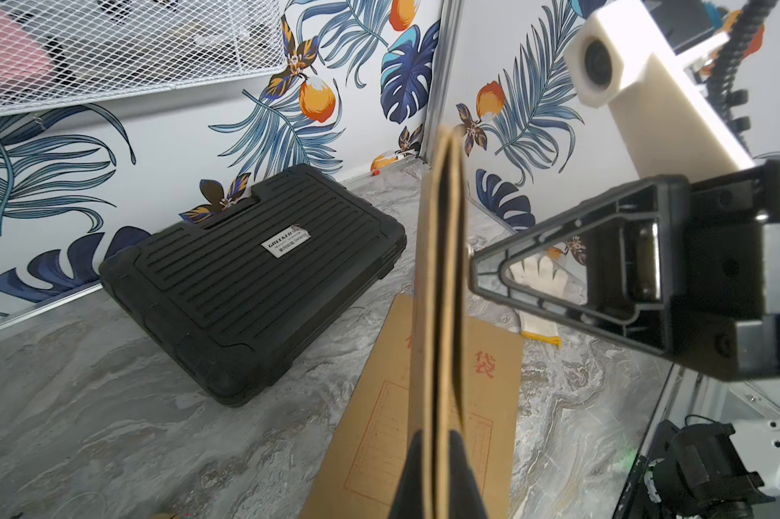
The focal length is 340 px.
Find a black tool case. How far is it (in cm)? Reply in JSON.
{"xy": [233, 287], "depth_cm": 46.7}
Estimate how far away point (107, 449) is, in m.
0.386
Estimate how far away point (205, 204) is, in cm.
58.6
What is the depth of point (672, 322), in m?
0.136
